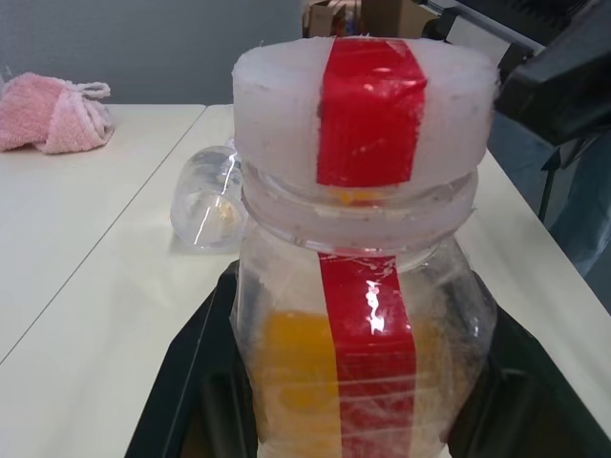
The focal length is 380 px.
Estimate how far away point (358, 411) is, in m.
0.06
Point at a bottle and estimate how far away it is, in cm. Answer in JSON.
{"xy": [364, 320], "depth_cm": 5.8}
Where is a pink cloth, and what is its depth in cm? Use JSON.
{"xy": [48, 114], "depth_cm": 45.5}
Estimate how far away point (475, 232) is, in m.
0.33
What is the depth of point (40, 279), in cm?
28.8
